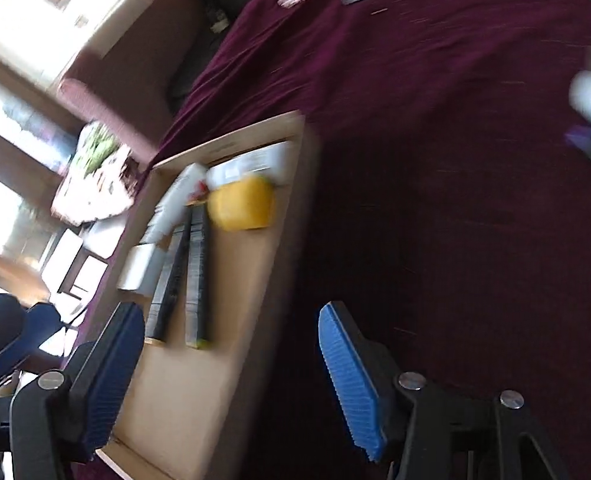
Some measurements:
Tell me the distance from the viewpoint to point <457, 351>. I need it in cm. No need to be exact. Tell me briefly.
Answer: About 17 cm from the camera.
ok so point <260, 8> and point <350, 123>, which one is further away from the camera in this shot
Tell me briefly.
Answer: That's point <260, 8>.
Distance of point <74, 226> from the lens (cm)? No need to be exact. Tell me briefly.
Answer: Looks like 263 cm.
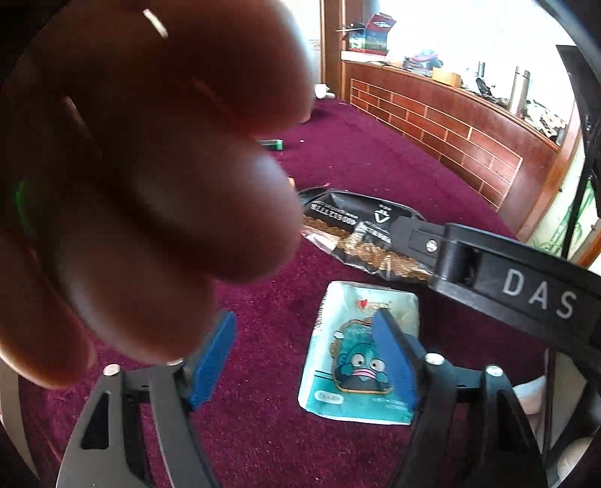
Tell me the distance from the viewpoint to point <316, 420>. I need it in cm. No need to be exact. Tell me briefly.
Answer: About 10 cm from the camera.
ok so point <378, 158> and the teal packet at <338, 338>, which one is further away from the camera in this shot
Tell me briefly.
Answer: That's point <378, 158>.
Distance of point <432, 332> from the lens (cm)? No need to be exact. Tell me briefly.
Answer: Looks like 12 cm.
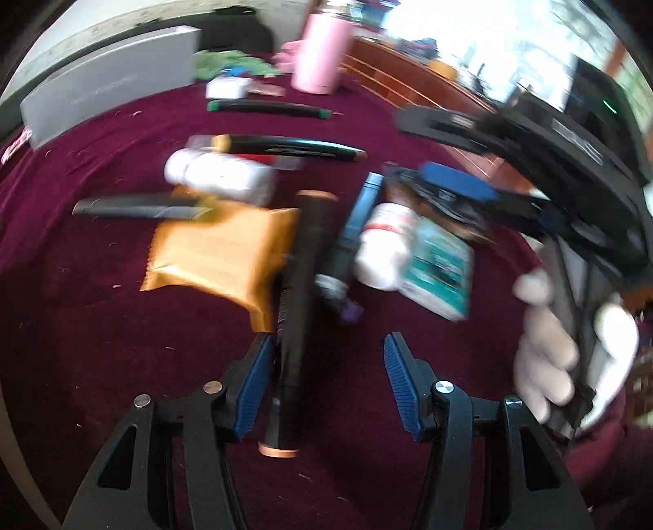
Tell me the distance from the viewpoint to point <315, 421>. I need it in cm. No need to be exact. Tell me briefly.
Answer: About 12 cm from the camera.
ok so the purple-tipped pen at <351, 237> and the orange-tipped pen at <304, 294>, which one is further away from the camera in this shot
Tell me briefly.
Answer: That's the purple-tipped pen.
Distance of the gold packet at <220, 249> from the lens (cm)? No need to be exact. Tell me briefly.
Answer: Looks like 12 cm.
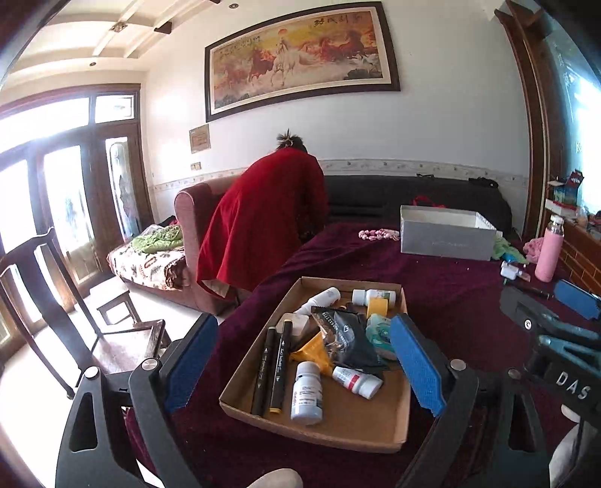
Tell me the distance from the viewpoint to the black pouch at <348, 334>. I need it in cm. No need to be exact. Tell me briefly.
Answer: About 25 cm from the camera.
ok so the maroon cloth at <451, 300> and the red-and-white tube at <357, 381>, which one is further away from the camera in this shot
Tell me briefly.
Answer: That's the maroon cloth.
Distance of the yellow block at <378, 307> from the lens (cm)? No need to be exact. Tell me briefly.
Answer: Looks like 35 cm.
